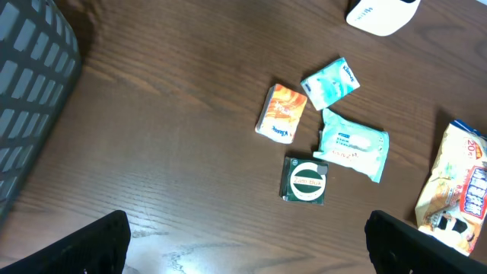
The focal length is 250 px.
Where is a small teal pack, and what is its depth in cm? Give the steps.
Pixel: (332, 83)
Edges: (309, 97), (351, 71)
Apparent span = sqrt((351 - 309)^2 + (97 - 71)^2) = 49 px
Actual span: about 7.6 cm
Depth = focal length * actual span / apparent span = 250 * 7.6 / 49 = 38.8 cm
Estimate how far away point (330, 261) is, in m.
0.393
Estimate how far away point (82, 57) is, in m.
0.321
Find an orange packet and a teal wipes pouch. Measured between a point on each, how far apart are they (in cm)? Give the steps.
Orange packet: at (276, 126), depth: about 34.9 cm
Teal wipes pouch: at (354, 144), depth: about 36.9 cm
Gap in the image plane: about 12.2 cm
Depth gap = 36.9 - 34.9 = 2.0 cm
Straight-line distance = sqrt(gap in the image plane^2 + depth gap^2) = sqrt(12.2^2 + 2.0^2) = 12.4 cm
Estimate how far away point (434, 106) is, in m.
0.447
